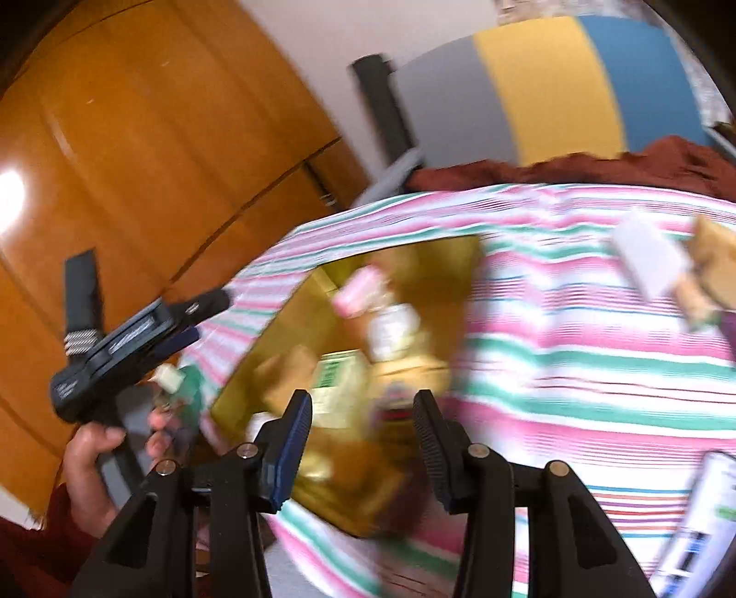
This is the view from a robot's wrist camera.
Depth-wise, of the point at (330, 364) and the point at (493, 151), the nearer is the point at (330, 364).
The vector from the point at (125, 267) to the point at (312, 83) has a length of 124.6 cm.
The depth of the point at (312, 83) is 106.4 cm.
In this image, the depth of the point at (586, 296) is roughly 19.6 cm.
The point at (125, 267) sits 65.4 cm from the camera.
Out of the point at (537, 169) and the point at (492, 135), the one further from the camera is the point at (492, 135).
